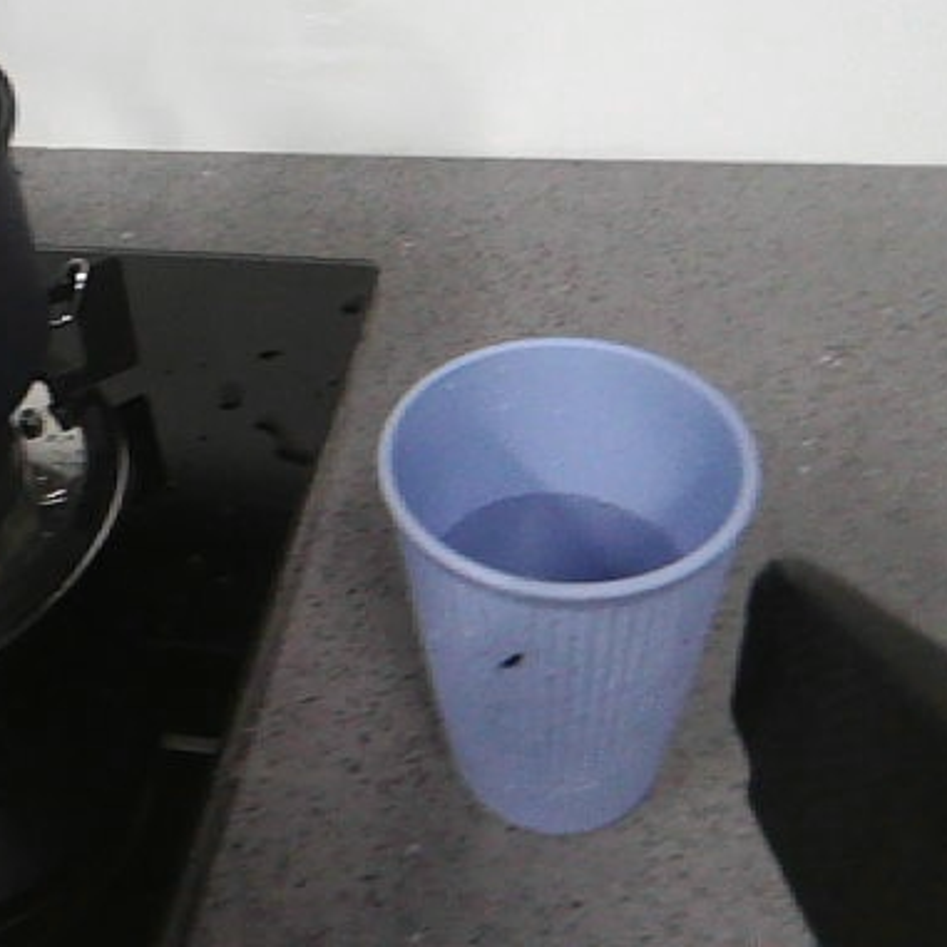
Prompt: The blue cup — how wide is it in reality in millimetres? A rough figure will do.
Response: About 74 mm

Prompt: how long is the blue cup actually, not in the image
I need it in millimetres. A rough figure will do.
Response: About 118 mm

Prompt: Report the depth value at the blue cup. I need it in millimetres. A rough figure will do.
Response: About 321 mm

